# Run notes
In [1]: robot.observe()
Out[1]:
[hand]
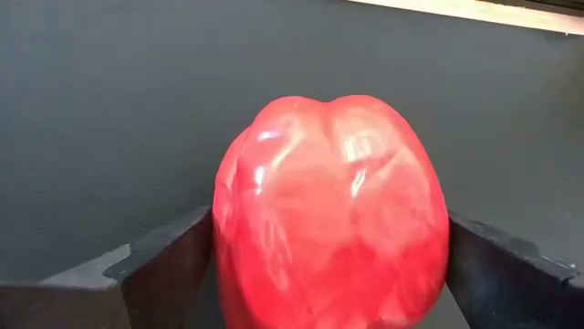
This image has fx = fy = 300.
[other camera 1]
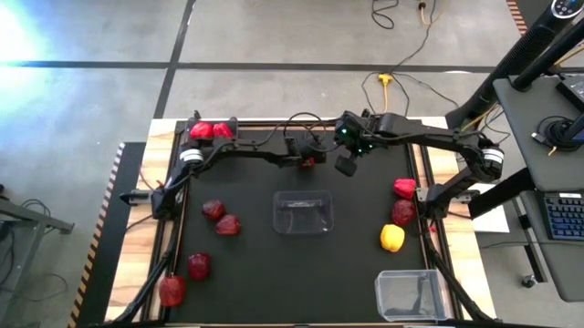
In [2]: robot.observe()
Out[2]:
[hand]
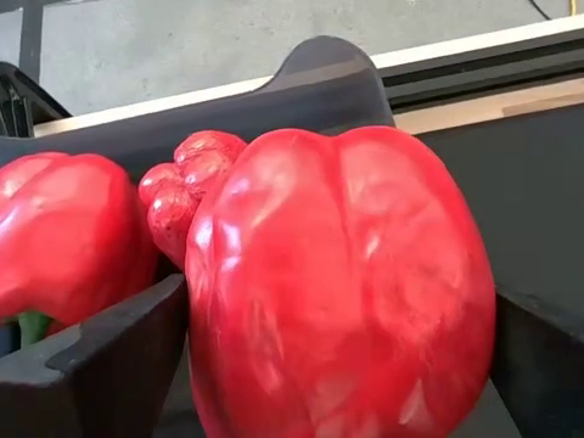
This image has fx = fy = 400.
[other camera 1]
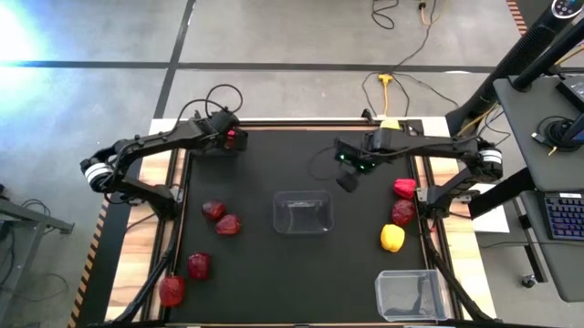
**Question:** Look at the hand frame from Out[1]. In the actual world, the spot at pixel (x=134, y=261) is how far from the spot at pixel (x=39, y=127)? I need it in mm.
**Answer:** approx. 99 millimeters

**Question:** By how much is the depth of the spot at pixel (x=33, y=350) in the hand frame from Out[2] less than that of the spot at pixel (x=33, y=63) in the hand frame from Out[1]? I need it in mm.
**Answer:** 61 millimeters

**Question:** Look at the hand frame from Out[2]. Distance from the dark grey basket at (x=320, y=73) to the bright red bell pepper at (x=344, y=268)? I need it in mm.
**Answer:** approx. 102 millimeters

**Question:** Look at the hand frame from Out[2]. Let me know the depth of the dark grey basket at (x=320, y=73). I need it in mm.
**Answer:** approx. 157 millimeters

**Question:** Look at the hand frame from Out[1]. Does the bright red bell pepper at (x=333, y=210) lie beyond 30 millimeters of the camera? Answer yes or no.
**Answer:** yes

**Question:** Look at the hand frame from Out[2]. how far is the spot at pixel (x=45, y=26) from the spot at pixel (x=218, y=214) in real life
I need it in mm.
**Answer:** approx. 1694 millimeters

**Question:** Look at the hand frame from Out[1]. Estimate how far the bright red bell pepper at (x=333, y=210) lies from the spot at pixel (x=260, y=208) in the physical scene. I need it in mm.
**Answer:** approx. 20 millimeters

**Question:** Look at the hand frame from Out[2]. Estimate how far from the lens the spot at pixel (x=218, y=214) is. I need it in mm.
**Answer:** approx. 89 millimeters

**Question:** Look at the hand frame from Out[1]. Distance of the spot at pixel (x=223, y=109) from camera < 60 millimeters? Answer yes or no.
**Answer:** no

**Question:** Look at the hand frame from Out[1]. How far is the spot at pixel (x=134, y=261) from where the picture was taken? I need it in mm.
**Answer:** approx. 65 millimeters

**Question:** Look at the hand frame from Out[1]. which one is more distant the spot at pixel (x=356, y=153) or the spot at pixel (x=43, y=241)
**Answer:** the spot at pixel (x=43, y=241)

